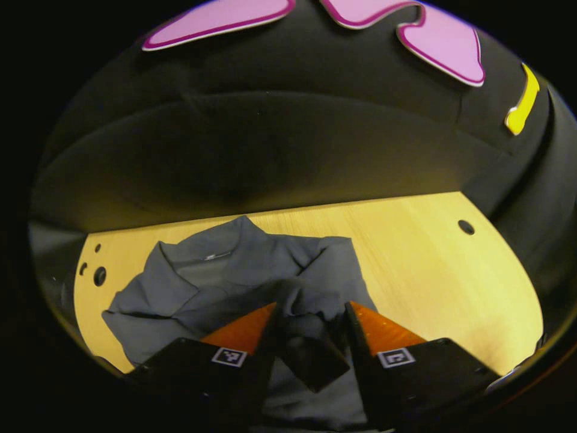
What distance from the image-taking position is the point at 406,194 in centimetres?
37.3

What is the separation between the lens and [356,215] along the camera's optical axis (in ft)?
1.13

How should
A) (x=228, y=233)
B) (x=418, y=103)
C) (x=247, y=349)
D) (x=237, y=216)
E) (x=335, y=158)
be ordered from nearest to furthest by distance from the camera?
1. (x=247, y=349)
2. (x=418, y=103)
3. (x=335, y=158)
4. (x=228, y=233)
5. (x=237, y=216)

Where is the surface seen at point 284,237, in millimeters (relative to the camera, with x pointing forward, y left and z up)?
(307, 7, -38)

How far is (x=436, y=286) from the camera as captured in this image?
21.4cm

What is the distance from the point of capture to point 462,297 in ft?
0.61

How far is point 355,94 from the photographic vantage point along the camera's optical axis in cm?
13.8

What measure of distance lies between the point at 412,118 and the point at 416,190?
0.810ft

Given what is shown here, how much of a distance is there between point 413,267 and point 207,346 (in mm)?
298

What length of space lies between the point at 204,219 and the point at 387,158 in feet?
1.11

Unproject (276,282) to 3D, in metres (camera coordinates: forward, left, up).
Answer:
(0.243, 0.018, -0.099)

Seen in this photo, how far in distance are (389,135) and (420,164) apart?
0.399 feet

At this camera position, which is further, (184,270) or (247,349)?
(184,270)

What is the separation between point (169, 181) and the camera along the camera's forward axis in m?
0.21

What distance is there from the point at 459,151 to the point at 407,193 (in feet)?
0.55

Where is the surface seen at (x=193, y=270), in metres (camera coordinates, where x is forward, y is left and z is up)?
(0.256, 0.146, -0.091)

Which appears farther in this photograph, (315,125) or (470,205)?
(470,205)

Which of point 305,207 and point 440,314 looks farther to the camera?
point 305,207

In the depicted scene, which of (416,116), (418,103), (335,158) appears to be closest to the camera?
(418,103)

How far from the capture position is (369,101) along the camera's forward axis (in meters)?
0.14

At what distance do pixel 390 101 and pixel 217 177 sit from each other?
0.738ft

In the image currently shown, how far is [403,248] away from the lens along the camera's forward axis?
27.8 cm

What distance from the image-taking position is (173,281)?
9.46 inches
